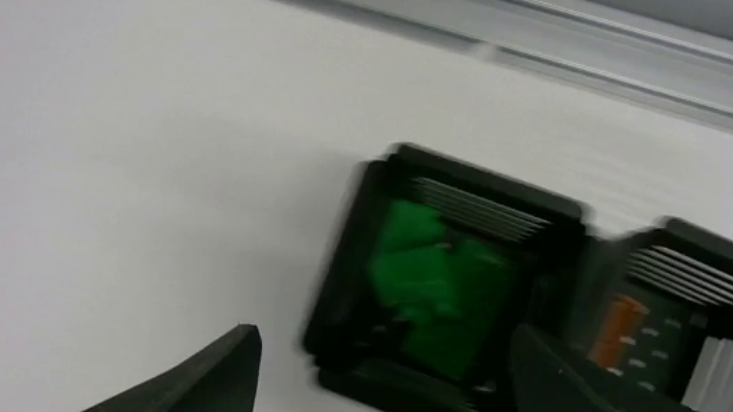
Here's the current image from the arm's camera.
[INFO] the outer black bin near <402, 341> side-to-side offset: Right: 7 millimetres.
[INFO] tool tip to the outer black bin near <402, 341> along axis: 61 millimetres.
